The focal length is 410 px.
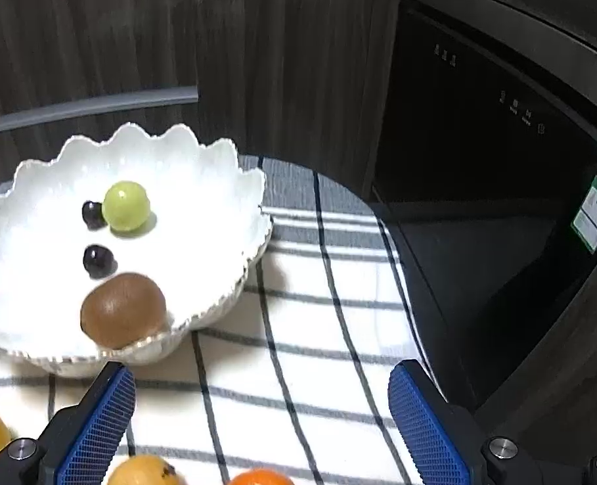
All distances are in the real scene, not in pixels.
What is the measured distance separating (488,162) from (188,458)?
50.5 centimetres

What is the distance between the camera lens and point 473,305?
596 millimetres

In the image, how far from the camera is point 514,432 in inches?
18.09

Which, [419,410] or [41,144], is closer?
[419,410]

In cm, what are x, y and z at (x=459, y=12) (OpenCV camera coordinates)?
(24.5, -34.0, 49.8)

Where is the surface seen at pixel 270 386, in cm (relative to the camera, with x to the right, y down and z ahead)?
(-1.9, 10.3, 27.6)

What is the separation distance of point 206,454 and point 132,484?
0.198 ft

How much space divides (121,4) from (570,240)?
80.9cm

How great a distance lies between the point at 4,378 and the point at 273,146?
0.759m

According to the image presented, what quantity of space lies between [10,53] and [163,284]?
700mm

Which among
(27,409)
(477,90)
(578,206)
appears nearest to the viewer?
(27,409)

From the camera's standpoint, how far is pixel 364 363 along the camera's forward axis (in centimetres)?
29.4

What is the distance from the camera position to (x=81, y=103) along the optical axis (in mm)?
742

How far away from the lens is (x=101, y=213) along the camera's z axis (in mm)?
364

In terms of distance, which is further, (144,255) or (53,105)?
(53,105)

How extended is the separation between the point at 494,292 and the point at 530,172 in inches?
7.44

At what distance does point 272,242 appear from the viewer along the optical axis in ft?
1.263

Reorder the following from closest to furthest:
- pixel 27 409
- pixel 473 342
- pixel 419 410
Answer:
pixel 419 410 → pixel 27 409 → pixel 473 342

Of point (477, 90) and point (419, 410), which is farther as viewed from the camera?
point (477, 90)

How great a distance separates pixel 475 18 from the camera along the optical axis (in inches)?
18.19

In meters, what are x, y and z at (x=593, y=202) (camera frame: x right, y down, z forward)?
(0.296, -0.042, 0.325)

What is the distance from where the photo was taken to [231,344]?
0.985 feet

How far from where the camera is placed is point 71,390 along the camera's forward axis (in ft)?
0.837
